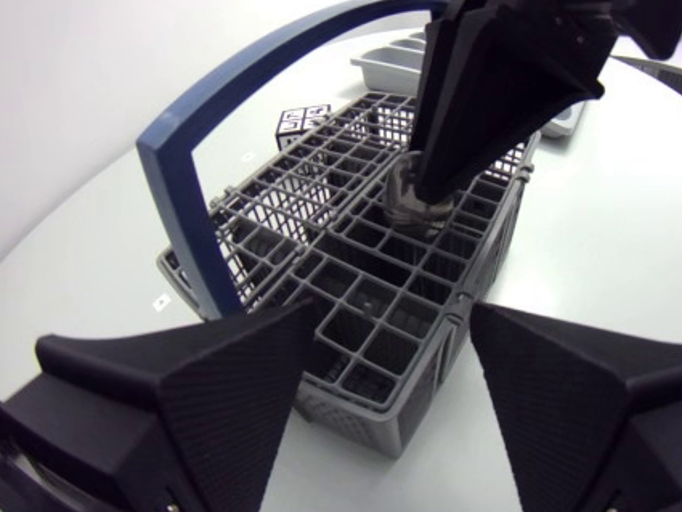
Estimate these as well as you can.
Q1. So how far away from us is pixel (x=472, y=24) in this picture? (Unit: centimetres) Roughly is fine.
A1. 9

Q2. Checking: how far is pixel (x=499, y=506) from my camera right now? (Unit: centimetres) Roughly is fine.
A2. 17

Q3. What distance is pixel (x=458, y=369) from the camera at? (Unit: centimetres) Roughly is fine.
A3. 24

